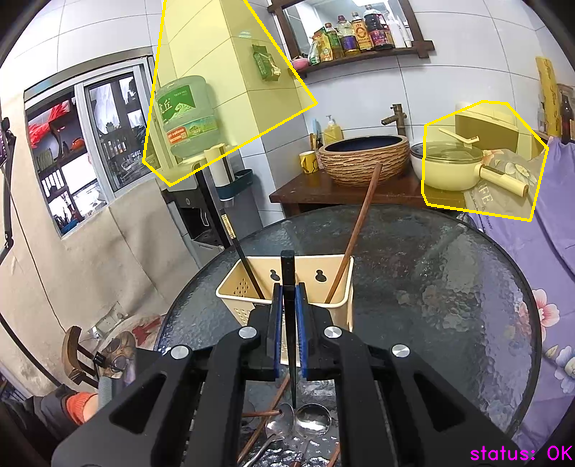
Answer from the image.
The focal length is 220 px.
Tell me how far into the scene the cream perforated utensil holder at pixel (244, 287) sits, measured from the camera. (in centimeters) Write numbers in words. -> Twenty-eight centimetres
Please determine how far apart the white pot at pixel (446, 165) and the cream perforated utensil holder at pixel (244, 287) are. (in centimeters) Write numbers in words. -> Sixty-five centimetres
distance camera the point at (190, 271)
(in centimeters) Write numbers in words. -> One hundred twenty-three centimetres
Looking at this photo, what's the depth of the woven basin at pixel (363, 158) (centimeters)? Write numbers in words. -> Seventy centimetres
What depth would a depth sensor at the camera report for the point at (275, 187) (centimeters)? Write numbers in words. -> One hundred four centimetres
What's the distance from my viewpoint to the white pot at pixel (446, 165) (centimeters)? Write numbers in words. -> Fifty-three centimetres
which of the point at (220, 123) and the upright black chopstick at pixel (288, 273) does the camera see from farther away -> The point at (220, 123)
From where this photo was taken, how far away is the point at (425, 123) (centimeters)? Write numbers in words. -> Eighty-two centimetres
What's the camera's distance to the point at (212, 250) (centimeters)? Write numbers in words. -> One hundred eleven centimetres
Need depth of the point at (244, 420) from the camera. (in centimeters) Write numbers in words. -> Twenty-one centimetres
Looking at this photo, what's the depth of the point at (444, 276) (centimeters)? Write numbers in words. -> Thirty-four centimetres
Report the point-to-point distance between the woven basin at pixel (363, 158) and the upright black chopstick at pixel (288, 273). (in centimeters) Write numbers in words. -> Sixty-nine centimetres
